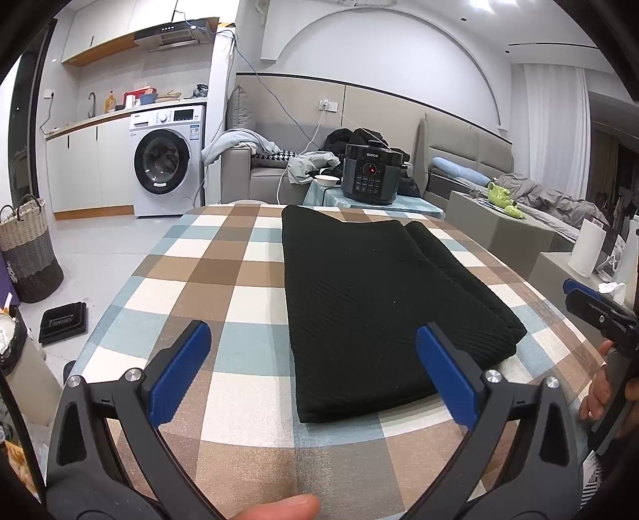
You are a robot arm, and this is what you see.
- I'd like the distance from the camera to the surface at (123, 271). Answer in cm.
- roughly 116.5 cm
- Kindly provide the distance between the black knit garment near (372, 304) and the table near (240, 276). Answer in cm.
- roughly 17.6 cm
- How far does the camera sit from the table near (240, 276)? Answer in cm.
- roughly 32.8 cm
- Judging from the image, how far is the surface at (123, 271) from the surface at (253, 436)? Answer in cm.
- roughly 147.0 cm
